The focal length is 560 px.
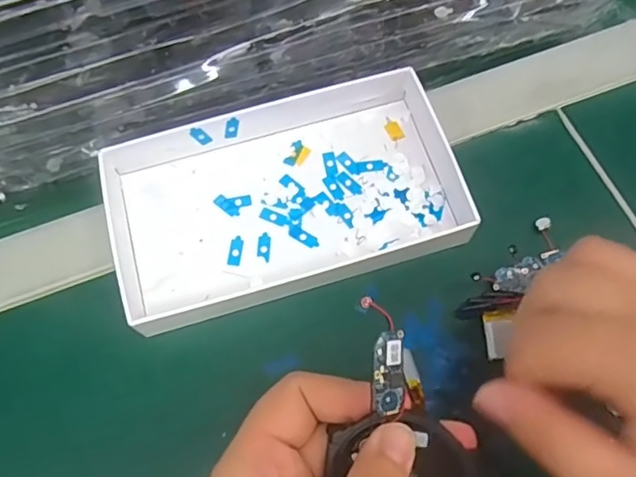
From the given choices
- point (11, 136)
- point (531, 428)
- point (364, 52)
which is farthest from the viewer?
point (364, 52)

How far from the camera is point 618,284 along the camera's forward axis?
0.193 metres

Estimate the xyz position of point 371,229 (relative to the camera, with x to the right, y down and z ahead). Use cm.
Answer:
(2.8, -0.5, 29.8)

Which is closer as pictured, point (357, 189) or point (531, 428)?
point (531, 428)

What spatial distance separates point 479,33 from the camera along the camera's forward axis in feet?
1.094

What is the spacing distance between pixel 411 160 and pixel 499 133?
55 millimetres

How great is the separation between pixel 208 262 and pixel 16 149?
11.9cm

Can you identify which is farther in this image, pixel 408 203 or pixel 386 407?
pixel 408 203

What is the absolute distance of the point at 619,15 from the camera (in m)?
0.356

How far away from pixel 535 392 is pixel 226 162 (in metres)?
0.200

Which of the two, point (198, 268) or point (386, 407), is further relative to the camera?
point (198, 268)

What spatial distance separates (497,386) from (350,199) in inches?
5.47

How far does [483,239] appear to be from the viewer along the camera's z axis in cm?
29.5

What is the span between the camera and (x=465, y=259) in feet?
0.961

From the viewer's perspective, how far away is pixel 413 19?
319 mm

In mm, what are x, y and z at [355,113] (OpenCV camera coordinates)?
(22, -72, 325)

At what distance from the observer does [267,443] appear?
0.610ft

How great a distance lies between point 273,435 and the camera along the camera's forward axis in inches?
7.42

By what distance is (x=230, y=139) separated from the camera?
1.022 ft

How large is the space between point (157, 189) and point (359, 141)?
116mm

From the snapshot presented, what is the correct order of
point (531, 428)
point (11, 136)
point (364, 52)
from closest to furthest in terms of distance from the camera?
point (531, 428), point (11, 136), point (364, 52)

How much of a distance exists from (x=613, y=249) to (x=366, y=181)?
0.135 metres

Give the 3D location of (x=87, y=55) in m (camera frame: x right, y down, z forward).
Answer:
(-0.111, -0.089, 0.271)
